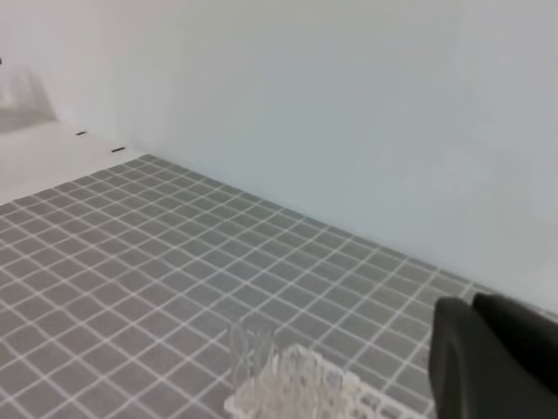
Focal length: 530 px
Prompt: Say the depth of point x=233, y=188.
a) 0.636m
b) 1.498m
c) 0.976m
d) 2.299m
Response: c) 0.976m

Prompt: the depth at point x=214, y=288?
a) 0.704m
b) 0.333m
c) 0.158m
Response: a) 0.704m

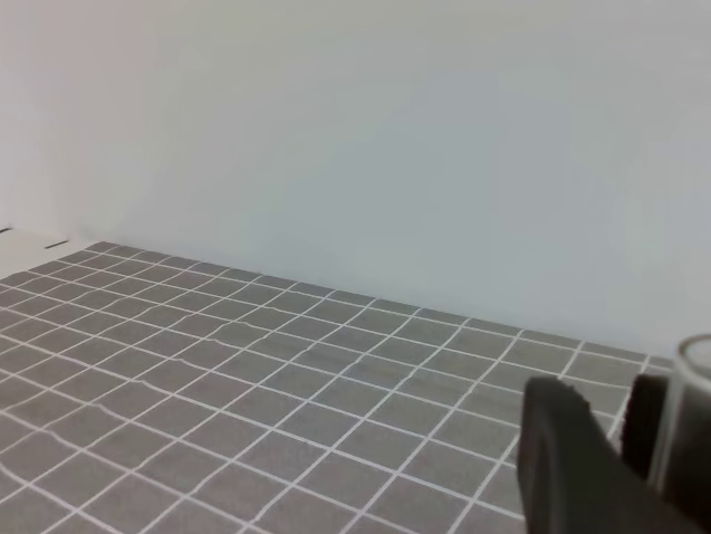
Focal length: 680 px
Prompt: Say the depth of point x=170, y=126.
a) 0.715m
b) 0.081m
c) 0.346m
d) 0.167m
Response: a) 0.715m

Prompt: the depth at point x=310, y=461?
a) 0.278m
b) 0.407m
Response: b) 0.407m

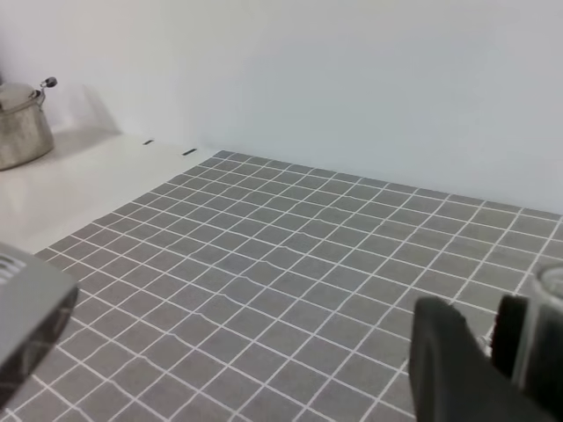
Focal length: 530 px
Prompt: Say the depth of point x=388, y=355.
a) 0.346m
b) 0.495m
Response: b) 0.495m

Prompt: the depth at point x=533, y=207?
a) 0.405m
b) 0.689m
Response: b) 0.689m

